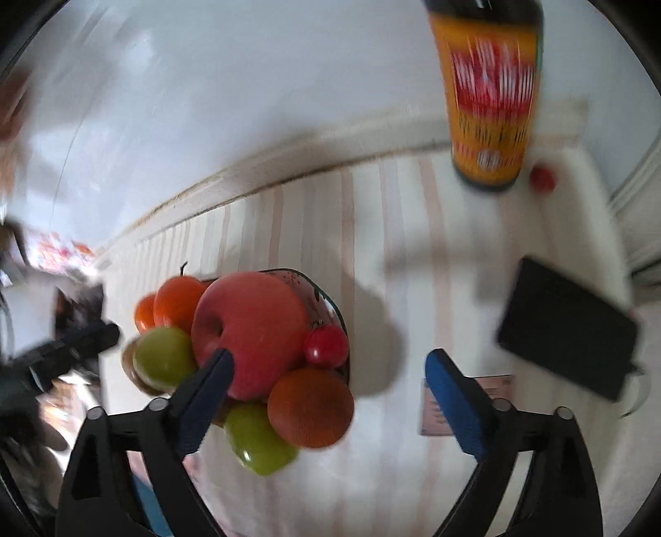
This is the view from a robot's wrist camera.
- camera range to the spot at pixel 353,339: 20.6 centimeters
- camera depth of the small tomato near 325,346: 16.0 centimeters
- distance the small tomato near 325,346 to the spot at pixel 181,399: 10.2 centimeters
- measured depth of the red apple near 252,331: 15.3 centimeters
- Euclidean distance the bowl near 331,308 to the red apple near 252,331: 6.1 centimeters
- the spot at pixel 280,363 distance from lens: 15.8 centimeters
